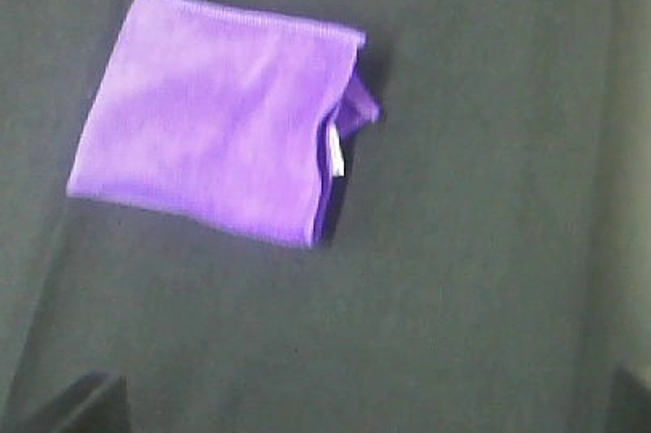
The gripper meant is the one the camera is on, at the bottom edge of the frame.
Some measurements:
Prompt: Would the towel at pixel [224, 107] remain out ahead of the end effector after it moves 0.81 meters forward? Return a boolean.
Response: false

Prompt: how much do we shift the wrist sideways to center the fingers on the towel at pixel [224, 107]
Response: left: 7.9 centimeters

